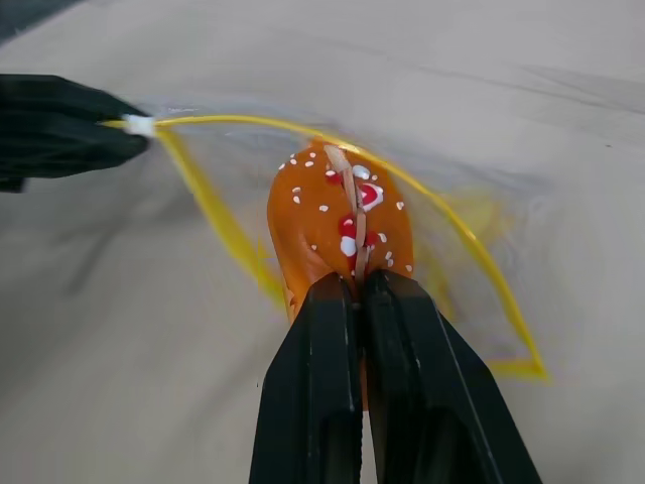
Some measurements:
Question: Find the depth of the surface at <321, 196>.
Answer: 0.107 meters

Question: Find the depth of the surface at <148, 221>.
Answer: 0.236 meters

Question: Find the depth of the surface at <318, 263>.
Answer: 0.098 meters

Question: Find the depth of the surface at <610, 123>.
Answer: 0.216 meters

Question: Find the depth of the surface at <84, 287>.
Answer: 0.218 meters

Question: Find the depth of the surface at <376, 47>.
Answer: 0.306 meters

